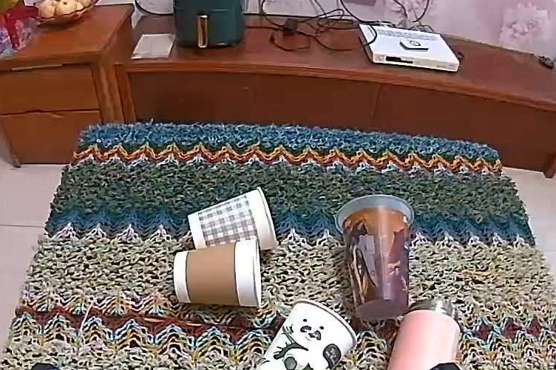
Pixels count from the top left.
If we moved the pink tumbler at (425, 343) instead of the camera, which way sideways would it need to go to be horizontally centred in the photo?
left
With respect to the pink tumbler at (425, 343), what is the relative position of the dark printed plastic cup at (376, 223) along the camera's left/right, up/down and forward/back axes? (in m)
0.030 m left / 0.111 m up / 0.065 m forward
